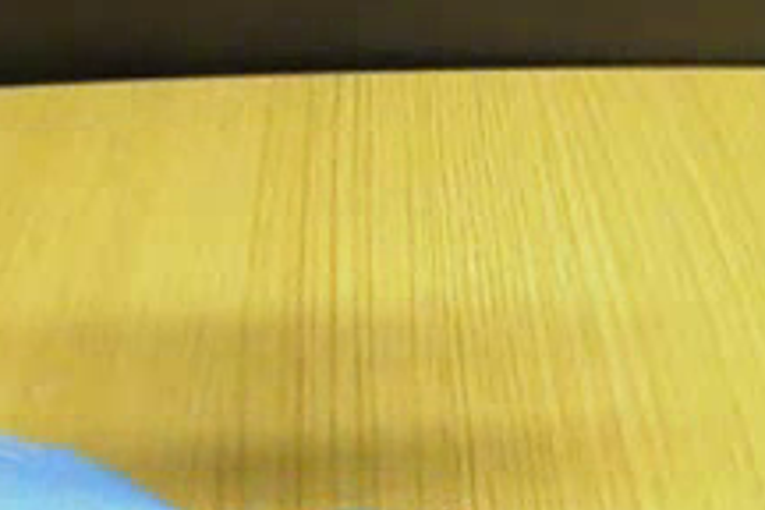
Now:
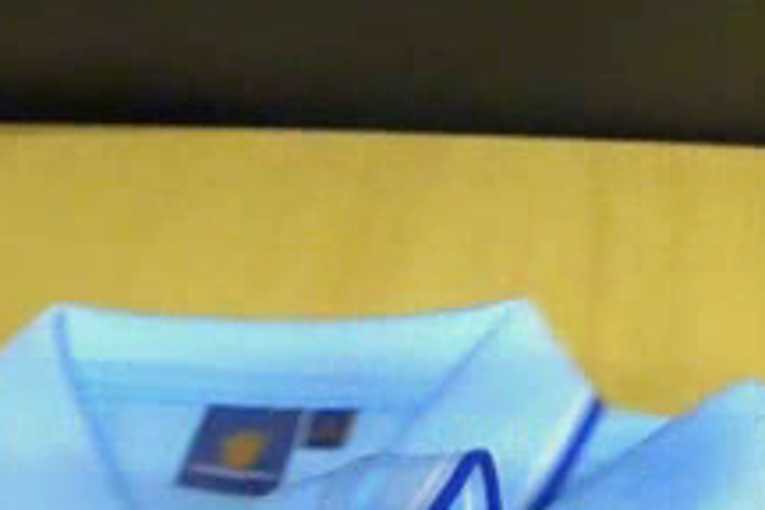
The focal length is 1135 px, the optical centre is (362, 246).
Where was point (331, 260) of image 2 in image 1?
out of view
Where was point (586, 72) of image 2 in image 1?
out of view
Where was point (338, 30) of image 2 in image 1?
out of view
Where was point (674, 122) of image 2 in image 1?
out of view
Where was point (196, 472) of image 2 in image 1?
out of view
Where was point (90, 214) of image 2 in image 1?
out of view
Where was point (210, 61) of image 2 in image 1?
out of view
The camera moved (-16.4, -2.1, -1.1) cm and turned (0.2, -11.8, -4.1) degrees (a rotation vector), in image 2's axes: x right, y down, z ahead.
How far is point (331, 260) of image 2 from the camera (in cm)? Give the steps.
In image 1: out of view, so can't triangulate
Depth ≈ 35.7 cm
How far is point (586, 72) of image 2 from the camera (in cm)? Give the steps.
In image 1: out of view, so can't triangulate
Depth ≈ 36.8 cm
